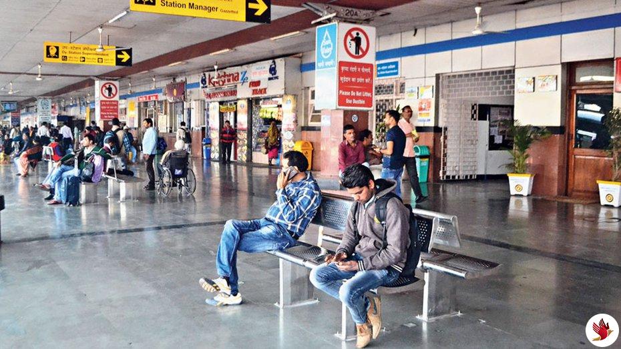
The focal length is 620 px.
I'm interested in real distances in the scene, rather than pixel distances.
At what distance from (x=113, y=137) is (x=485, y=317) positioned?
959 centimetres

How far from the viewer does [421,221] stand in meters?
4.27

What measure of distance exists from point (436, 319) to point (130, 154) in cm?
1965

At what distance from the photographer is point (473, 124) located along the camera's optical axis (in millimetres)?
15156

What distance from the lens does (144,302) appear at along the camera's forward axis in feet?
15.3

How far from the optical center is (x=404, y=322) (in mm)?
4238

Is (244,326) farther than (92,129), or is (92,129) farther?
(92,129)

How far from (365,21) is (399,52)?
13.8 feet

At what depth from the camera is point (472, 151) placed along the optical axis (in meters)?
15.2

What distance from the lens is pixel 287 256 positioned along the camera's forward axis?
4500 millimetres

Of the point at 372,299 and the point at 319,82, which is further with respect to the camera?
the point at 319,82

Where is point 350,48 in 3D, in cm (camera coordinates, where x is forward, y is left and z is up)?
(1045, -67, 214)

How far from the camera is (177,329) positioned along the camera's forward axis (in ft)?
13.4

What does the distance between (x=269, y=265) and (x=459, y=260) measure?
224 cm

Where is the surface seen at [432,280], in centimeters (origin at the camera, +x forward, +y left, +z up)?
(423, -84, -73)

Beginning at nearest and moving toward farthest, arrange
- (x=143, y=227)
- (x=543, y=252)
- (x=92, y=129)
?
1. (x=543, y=252)
2. (x=143, y=227)
3. (x=92, y=129)

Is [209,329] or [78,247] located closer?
[209,329]

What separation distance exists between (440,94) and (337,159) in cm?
372

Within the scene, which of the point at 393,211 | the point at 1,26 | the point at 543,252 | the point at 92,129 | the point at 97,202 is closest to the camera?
the point at 393,211

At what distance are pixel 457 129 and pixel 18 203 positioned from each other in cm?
969

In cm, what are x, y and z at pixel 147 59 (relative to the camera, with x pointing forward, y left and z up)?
(2130, 563, 396)

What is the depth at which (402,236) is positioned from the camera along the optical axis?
145 inches

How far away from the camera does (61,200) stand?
1020cm
